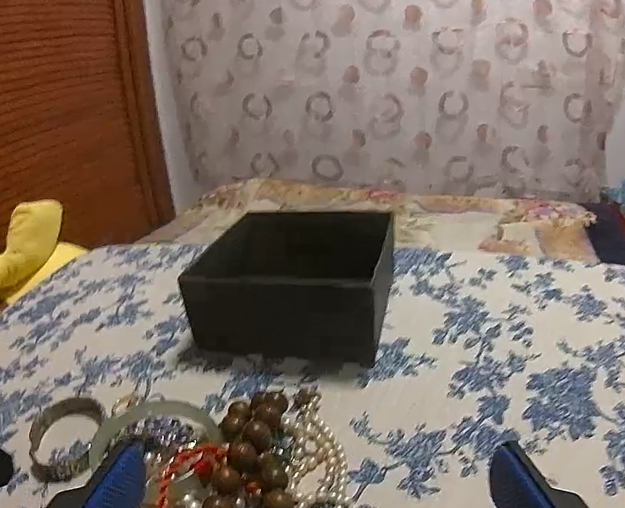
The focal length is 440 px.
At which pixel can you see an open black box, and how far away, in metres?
(292, 287), 0.258 metres

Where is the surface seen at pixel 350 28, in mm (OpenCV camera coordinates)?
(180, -1110, 1956)

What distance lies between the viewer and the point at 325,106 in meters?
2.142

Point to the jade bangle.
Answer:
(156, 423)

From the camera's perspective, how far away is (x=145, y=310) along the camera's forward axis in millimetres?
363

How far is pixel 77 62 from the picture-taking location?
1052 millimetres

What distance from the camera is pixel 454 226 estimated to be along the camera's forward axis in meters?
1.234

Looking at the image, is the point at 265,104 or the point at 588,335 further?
the point at 265,104

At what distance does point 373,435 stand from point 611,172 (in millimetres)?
2279

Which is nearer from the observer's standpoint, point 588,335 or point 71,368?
point 588,335

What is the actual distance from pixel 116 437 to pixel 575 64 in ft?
7.400

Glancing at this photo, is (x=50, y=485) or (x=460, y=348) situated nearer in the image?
(x=50, y=485)

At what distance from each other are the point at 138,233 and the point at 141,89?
49.7 centimetres

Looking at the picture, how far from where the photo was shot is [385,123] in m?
2.105

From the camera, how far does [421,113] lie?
6.695 feet

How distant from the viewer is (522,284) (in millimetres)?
344

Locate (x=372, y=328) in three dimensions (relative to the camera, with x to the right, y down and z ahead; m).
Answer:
(0.035, 0.044, 0.257)

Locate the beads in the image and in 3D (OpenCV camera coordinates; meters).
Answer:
(249,459), at (-0.029, 0.091, 0.181)

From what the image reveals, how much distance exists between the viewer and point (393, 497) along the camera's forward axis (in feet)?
0.585

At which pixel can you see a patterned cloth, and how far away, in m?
[392, 44], 1.942 m

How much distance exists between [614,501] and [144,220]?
58.64 inches
